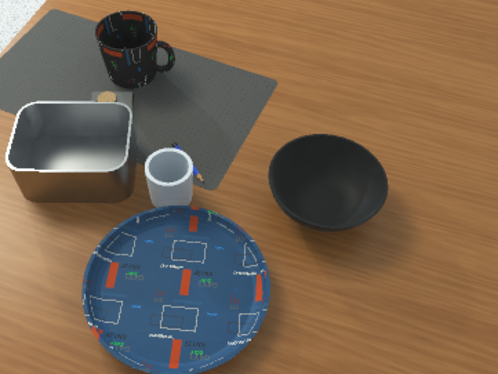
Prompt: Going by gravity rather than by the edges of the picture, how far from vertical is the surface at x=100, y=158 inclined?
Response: 90°

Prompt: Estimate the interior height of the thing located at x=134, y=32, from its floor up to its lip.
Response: 7.6 cm

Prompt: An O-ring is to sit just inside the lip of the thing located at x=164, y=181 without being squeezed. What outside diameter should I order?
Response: 5.1 cm

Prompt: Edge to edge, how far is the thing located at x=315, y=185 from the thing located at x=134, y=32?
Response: 23.2 cm

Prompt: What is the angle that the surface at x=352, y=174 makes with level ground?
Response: 48°

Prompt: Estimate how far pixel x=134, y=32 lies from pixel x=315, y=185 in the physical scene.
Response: 37.8 cm

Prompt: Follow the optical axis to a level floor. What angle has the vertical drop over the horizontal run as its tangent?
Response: 53°

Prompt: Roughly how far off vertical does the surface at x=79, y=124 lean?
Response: 0°

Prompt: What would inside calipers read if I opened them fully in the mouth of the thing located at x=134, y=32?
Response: 8.7 cm

